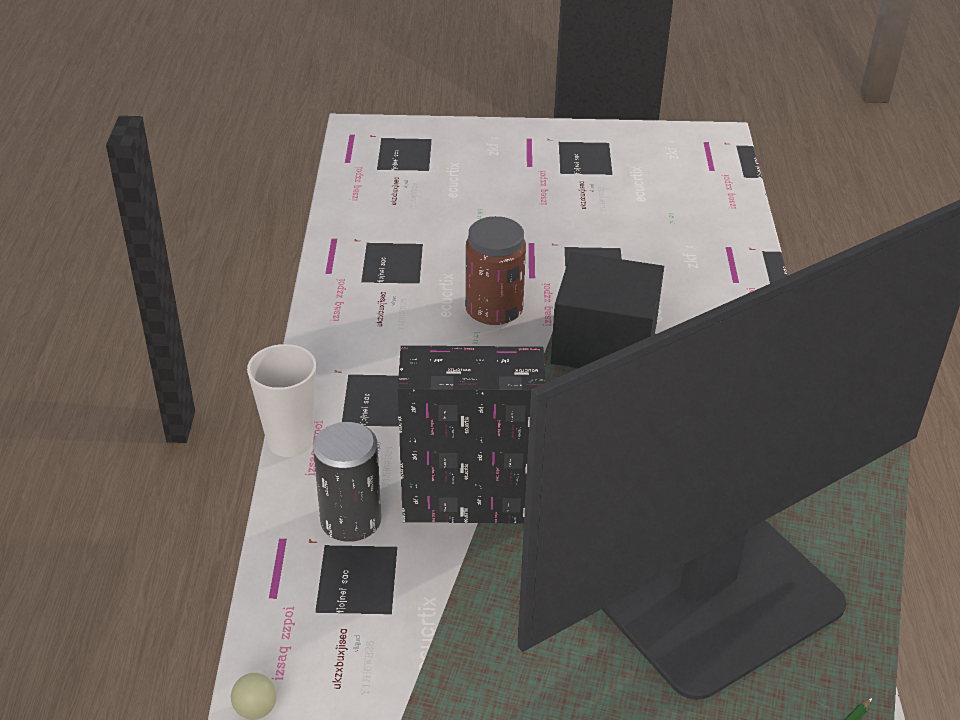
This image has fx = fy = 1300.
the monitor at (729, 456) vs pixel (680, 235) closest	monitor at (729, 456)
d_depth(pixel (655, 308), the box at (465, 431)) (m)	0.23
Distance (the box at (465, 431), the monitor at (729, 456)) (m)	0.28
